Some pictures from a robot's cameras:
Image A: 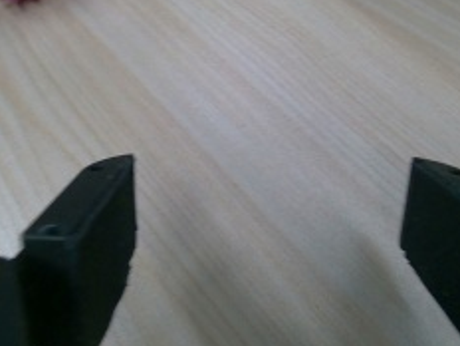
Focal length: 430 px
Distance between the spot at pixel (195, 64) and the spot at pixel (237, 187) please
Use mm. 50
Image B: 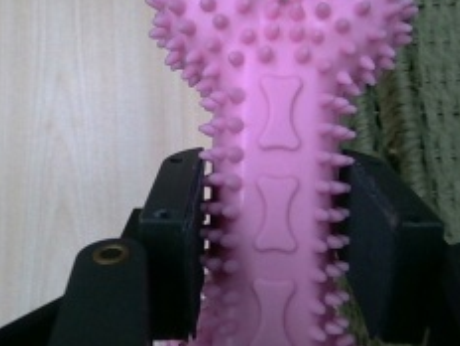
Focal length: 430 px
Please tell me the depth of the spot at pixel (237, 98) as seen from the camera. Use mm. 81
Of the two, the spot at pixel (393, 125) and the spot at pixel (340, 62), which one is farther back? spot at pixel (393, 125)
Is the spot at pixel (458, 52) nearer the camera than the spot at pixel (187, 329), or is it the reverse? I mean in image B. spot at pixel (187, 329)
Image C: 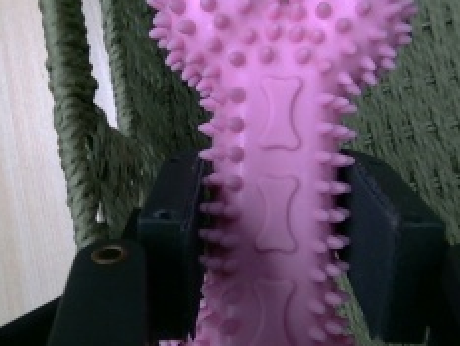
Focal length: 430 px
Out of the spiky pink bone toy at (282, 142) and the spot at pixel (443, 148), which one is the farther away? spot at pixel (443, 148)
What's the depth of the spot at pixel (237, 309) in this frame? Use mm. 81
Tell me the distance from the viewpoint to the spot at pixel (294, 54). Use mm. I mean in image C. 82
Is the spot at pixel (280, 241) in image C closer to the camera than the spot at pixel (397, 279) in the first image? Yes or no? Yes
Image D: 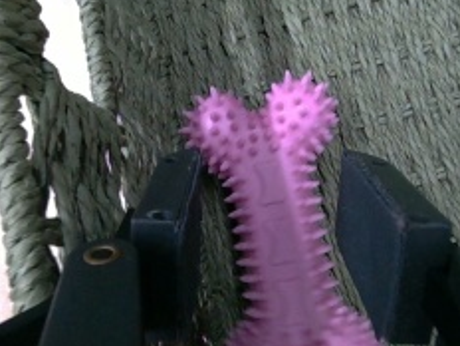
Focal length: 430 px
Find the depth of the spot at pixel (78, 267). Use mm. 65
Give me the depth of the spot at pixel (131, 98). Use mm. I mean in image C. 159
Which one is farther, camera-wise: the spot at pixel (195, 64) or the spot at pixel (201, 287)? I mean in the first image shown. spot at pixel (195, 64)
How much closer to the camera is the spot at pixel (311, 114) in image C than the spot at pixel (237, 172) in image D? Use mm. 77
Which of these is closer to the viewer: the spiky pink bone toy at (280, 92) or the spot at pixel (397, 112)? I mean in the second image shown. spiky pink bone toy at (280, 92)
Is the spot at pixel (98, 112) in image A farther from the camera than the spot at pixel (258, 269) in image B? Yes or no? Yes
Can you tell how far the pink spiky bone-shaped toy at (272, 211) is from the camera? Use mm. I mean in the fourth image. 155
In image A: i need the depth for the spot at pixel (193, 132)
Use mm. 141
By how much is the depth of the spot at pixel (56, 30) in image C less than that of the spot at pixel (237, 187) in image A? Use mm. 21
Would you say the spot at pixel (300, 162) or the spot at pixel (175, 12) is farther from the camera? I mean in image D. spot at pixel (175, 12)
